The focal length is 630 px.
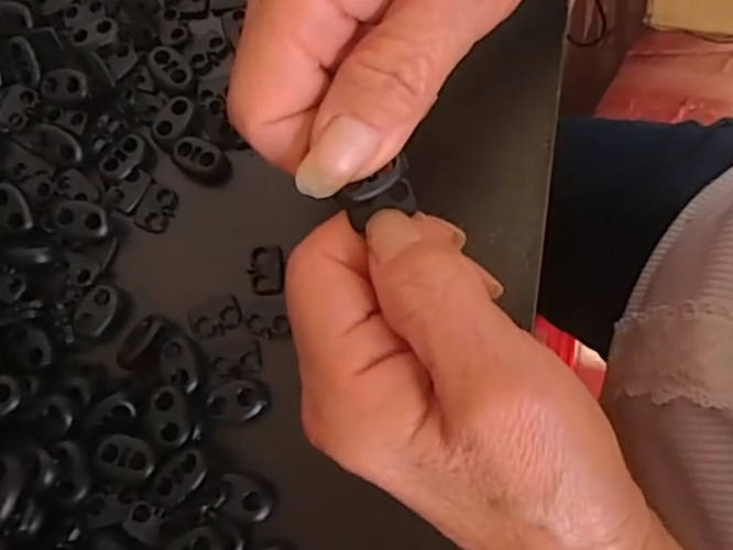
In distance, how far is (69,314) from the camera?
22.8 centimetres

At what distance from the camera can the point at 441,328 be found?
0.454 feet

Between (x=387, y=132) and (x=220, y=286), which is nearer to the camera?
(x=387, y=132)

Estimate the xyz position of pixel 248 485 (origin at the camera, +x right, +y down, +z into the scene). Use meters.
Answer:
(-0.039, 0.070, 0.210)

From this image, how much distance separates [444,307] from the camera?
13.9cm

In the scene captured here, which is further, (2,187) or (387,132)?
(2,187)

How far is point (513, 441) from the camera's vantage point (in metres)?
0.134

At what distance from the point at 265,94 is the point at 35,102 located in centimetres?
15.2

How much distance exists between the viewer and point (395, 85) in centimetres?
14.9

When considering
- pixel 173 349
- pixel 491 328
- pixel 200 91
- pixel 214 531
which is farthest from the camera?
pixel 200 91

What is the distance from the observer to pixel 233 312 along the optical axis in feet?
0.756

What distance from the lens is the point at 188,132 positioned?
24.7 cm

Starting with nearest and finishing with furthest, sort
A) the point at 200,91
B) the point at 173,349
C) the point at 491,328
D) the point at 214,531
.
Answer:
1. the point at 491,328
2. the point at 214,531
3. the point at 173,349
4. the point at 200,91

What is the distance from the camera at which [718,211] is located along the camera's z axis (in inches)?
13.94

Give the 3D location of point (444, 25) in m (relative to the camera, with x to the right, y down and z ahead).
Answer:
(0.017, -0.056, 0.143)

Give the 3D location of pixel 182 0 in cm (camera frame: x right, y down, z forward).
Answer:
(-7.6, -11.4, 26.3)

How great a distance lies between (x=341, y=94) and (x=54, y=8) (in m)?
0.184

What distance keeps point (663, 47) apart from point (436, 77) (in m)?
0.509

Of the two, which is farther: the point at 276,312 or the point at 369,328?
the point at 276,312

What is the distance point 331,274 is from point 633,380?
23.2 cm

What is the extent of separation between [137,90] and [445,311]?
0.177 metres

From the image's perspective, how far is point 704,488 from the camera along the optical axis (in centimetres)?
28.6

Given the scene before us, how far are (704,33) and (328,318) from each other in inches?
20.72
